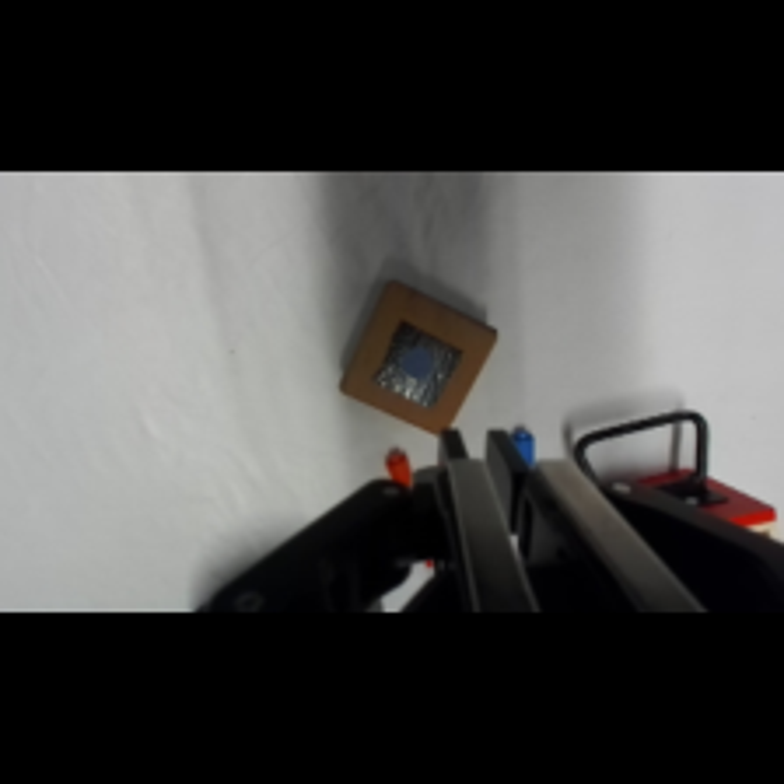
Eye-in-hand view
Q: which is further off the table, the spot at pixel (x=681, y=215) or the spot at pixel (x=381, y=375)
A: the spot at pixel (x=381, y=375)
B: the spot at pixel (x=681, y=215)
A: A
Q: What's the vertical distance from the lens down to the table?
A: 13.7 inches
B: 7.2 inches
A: A
